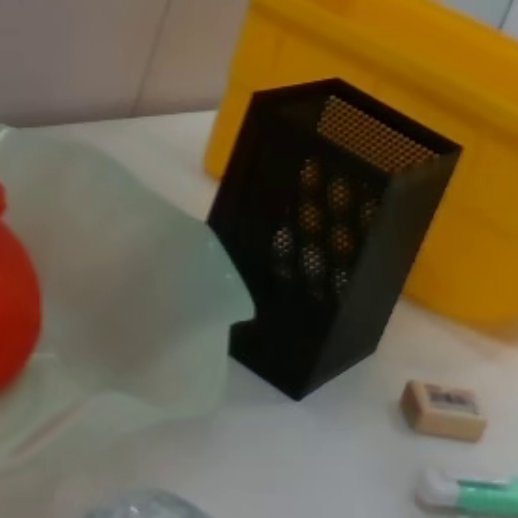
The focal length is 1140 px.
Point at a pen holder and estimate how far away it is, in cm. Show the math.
Pixel: (327, 231)
Edges: (250, 370), (369, 94)
Size in pixels = sqrt((369 - 250)^2 + (370 - 94)^2) = 301 px
True size ≈ 13.3 cm
Distance from the camera = focal length * true size / size in pixels = 1140 * 13.3 / 301 = 50.4 cm
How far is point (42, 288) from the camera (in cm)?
47.2
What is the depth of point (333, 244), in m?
0.460
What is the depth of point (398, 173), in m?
0.446
